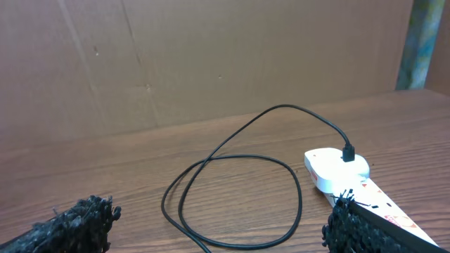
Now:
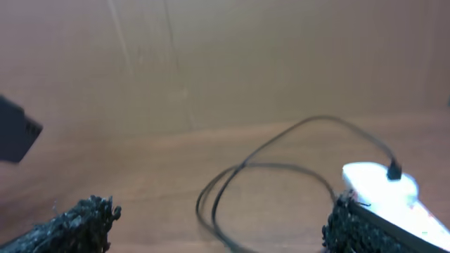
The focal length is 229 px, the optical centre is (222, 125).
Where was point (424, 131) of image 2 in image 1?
[374, 114]
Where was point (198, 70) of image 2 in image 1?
[159, 64]
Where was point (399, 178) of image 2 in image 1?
[353, 158]
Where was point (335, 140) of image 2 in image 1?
[297, 127]
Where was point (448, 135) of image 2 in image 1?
[393, 118]
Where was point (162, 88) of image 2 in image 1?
[121, 83]
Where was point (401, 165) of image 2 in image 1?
[353, 146]
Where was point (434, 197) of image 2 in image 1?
[383, 173]
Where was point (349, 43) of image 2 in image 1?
[306, 34]
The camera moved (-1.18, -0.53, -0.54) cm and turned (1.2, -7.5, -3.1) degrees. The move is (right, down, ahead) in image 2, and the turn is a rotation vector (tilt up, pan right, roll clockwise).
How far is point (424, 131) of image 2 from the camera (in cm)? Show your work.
In image 1: (374, 114)
Lens distortion: small
With the camera's turn undone = (374, 114) rotated by (-1.2, 7.5, 3.1) degrees = (422, 128)
Disparity in y = 128 − 131 = -3 px, too small to triangulate
Depth ≈ 47.5 cm
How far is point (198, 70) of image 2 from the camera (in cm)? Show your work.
In image 1: (159, 64)
Lens distortion: small
With the camera's turn undone = (159, 64) rotated by (-1.2, 7.5, 3.1) degrees = (194, 68)
Disparity in x = 194 − 198 = -4 px, too small to triangulate
Depth ≈ 60.0 cm
